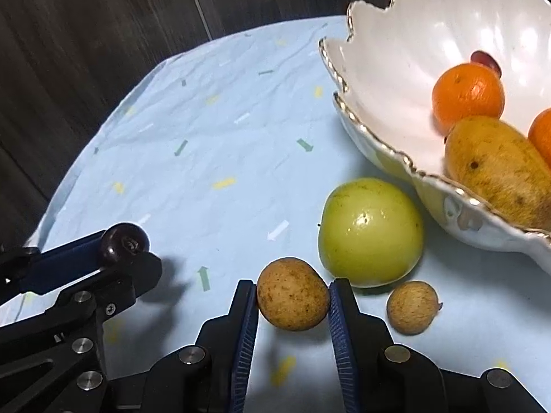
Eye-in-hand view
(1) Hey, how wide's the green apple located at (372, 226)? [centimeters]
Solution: I'd say 4.4 cm.
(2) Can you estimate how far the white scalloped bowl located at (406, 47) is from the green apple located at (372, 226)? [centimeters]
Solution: They're about 17.1 cm apart.
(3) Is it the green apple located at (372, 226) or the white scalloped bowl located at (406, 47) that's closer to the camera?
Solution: The green apple is nearer.
